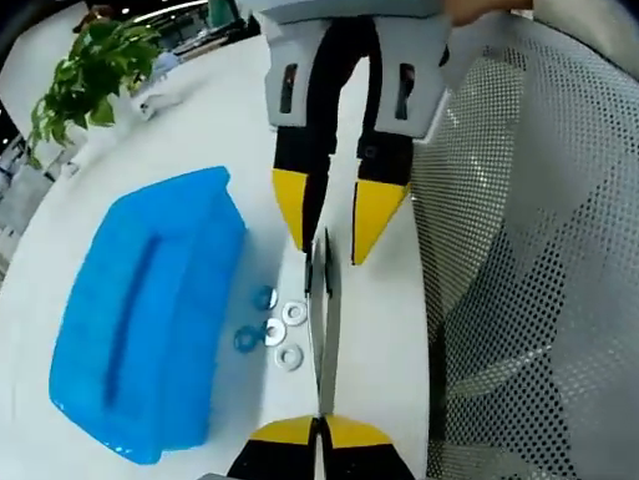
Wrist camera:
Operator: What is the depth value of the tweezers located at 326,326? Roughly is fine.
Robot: about 6 inches
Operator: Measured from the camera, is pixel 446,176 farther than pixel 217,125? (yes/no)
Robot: no
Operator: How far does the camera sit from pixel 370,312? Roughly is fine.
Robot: about 6 inches
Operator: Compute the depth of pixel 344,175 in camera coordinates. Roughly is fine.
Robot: about 8 inches
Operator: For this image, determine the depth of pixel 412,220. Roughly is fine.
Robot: about 7 inches
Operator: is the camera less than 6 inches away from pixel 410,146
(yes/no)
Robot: yes
